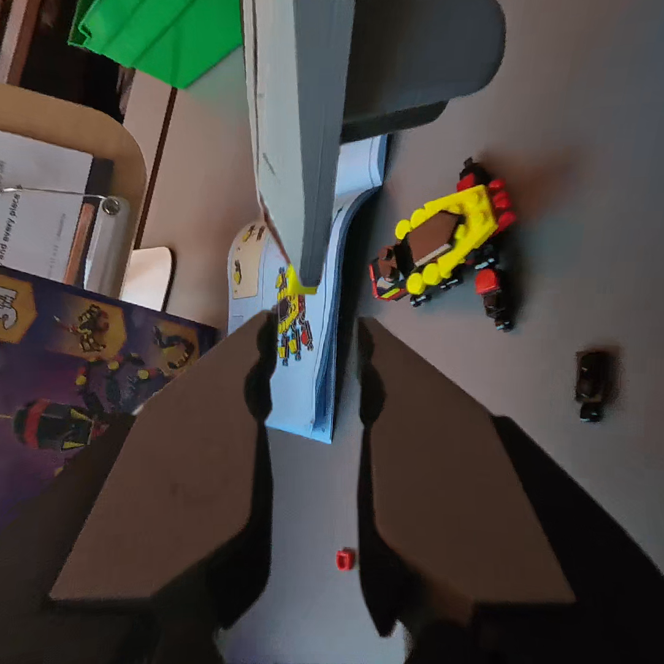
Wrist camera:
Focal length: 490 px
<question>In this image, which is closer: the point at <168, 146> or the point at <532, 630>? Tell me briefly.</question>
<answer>Going with the point at <532, 630>.</answer>
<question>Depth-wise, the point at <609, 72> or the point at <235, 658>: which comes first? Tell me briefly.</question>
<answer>The point at <609, 72> is closest.</answer>
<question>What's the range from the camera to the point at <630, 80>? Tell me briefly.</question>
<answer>Approximately 0.172 meters.</answer>
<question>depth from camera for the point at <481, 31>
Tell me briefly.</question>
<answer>Estimated at 0.122 meters.</answer>
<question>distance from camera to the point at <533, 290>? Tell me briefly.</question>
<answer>Depth: 0.177 meters.</answer>
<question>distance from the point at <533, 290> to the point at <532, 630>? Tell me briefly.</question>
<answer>Straight line: 0.137 meters.</answer>
